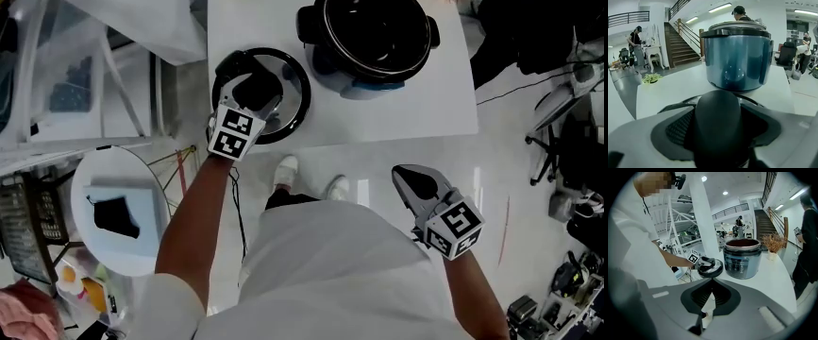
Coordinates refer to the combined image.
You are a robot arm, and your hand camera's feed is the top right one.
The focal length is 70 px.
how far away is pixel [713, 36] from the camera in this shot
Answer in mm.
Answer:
That's 163 mm.
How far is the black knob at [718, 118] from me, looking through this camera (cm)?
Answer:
Its depth is about 9.2 cm.
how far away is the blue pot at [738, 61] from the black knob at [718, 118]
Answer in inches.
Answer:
About 5.6 in apart.
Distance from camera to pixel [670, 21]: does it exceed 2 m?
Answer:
Yes.
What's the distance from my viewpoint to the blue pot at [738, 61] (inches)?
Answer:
It's about 6.9 in away.
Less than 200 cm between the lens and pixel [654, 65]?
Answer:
No.
